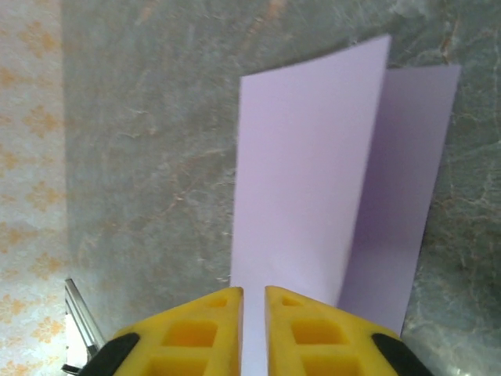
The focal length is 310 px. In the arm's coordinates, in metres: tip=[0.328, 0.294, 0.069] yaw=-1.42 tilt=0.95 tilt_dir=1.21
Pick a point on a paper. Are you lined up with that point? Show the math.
Paper: pixel (308, 125)
Going straight down, the gripper lands at: (347, 268)
Error right in the picture ≈ -0.019 m
Error up in the picture ≈ 0.060 m
Picture right, in the arm's axes = (cos(yaw), sin(yaw)) = (cos(-1.42), sin(-1.42)) = (0.150, -0.989)
Picture up, in the arm's axes = (-sin(yaw), cos(yaw)) = (0.989, 0.150)
Move = error right · picture right + error up · picture up = -0.019 · (0.150, -0.989) + 0.060 · (0.989, 0.150) = (0.056, 0.028) m
New position = tip + move = (0.328, 0.294) + (0.056, 0.028) = (0.384, 0.322) m
Distance to move = √(0.056² + 0.028²) = 0.063 m
Lined up (within 0.02 m)? 0.063 ≥ 0.02, so no
